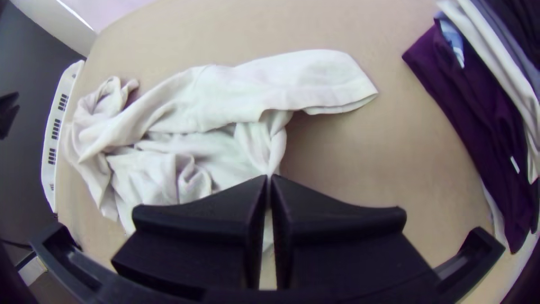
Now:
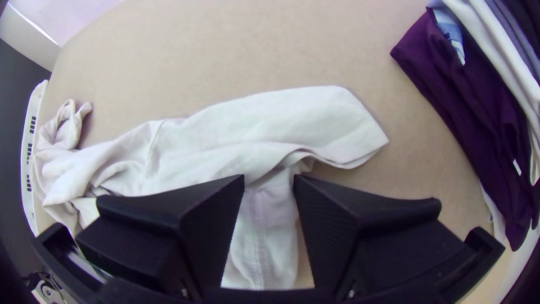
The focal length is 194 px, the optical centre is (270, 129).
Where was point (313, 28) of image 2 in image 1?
[340, 33]
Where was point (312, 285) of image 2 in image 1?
hidden
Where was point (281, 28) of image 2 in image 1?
[314, 31]
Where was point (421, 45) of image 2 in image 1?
[428, 51]
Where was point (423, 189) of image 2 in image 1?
[425, 172]
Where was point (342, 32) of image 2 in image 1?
[364, 37]
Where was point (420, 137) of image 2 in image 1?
[424, 127]
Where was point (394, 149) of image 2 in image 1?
[400, 134]
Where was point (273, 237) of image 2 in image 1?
hidden
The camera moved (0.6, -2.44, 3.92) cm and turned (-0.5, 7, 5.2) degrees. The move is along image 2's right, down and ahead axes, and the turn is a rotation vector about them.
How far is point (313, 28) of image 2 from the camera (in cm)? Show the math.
Same point in image 1: (340, 33)
Lens distortion: too large to triangulate
Depth by eye ≈ 17.0 cm
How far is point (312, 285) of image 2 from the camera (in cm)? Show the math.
Same point in image 1: hidden, so can't triangulate
Depth by eye ≈ 11.1 cm
